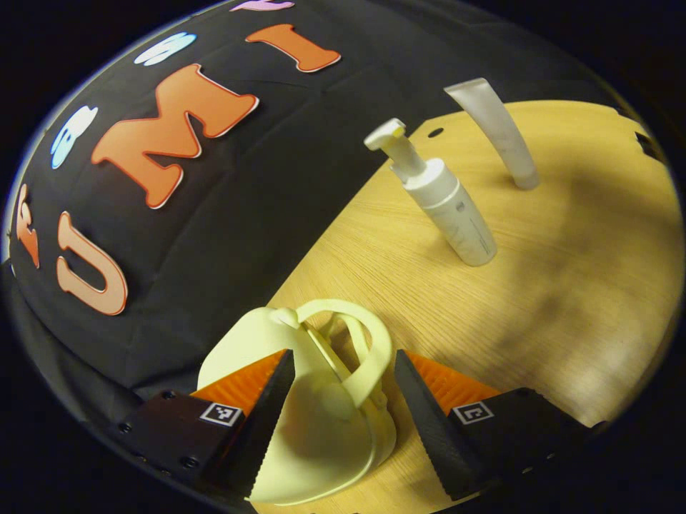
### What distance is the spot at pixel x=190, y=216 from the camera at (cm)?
Roughly 44 cm.

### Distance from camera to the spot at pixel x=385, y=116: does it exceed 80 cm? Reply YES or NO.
NO

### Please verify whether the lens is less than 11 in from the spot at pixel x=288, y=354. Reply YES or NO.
YES

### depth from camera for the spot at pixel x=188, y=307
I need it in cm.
Depth: 51 cm.

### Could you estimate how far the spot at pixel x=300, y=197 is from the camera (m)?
Around 0.57 m.

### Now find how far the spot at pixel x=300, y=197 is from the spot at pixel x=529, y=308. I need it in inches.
My estimate is 22 in.

